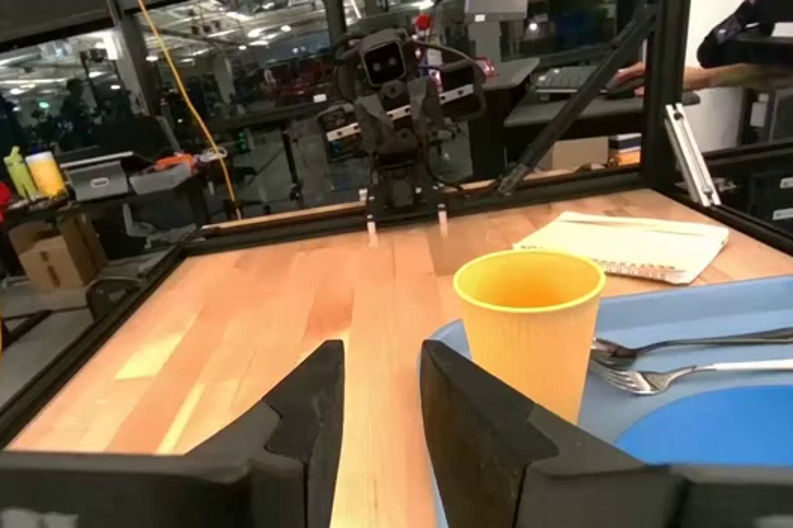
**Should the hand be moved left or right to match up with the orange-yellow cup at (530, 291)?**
right

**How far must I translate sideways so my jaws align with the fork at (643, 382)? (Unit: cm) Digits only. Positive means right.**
21.4

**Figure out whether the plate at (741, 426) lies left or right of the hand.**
right

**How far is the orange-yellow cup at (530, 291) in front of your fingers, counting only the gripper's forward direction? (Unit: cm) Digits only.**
20.5

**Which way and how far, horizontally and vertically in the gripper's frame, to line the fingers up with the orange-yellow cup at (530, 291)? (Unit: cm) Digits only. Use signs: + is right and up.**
(11.9, -6.5)

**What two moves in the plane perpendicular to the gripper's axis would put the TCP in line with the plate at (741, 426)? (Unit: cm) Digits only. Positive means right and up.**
(22.9, -12.5)

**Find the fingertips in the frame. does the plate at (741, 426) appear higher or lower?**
lower

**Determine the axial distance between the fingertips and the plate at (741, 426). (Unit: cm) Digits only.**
14.1

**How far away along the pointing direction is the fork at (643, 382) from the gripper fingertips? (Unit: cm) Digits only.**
21.0

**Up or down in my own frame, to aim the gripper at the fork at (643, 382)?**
down

